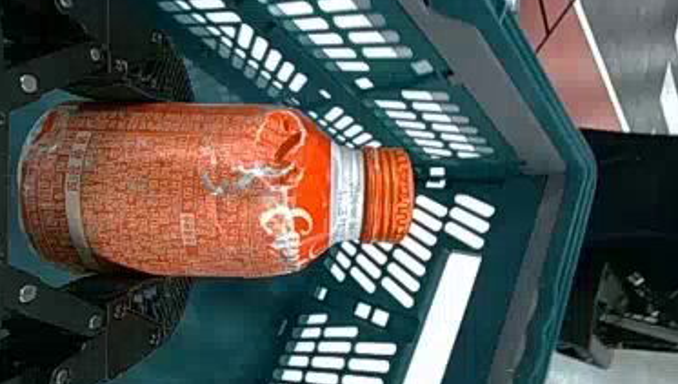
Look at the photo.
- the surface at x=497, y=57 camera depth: 208 millimeters.
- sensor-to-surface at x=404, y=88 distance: 269 millimeters.
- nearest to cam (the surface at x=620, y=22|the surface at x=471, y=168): The surface at x=471, y=168.
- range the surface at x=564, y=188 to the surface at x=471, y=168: 75 millimeters.
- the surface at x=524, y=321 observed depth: 247 millimeters.
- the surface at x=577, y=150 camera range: 256 millimeters.
